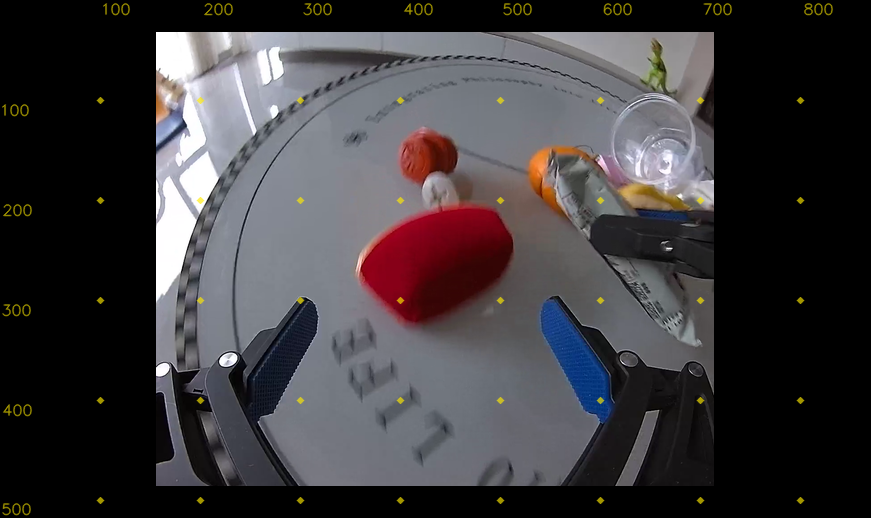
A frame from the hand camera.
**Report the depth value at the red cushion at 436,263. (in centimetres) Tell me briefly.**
The distance from the camera to the red cushion at 436,263 is 13.4 cm.

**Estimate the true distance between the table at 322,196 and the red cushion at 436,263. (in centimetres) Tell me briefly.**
From the table at 322,196 to the red cushion at 436,263 it is 11.3 cm.

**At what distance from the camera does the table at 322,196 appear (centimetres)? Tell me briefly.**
The range from the camera to the table at 322,196 is 19.2 cm.

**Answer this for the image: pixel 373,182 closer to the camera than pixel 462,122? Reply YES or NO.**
YES

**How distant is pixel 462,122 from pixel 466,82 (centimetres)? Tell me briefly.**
Pixel 466,82 and pixel 462,122 are 13.2 cm apart.

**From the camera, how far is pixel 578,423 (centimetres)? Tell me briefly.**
Relative to the camera, pixel 578,423 sits at a depth of 11.9 cm.

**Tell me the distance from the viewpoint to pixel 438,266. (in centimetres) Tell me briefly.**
Pixel 438,266 is at a depth of 13.4 cm.

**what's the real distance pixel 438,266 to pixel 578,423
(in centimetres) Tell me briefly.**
A string stretched from pixel 438,266 to pixel 578,423 would measure 11.9 cm.

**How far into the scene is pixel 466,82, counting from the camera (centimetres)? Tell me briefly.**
Looking through the camera, pixel 466,82 is about 33.7 cm away.

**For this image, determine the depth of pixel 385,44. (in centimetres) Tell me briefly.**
Looking through the camera, pixel 385,44 is about 110.0 cm away.

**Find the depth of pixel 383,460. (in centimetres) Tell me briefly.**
Relative to the camera, pixel 383,460 sits at a depth of 10.6 cm.

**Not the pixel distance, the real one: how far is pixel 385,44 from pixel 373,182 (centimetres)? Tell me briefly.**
The direct distance between pixel 385,44 and pixel 373,182 works out to 138.9 cm.

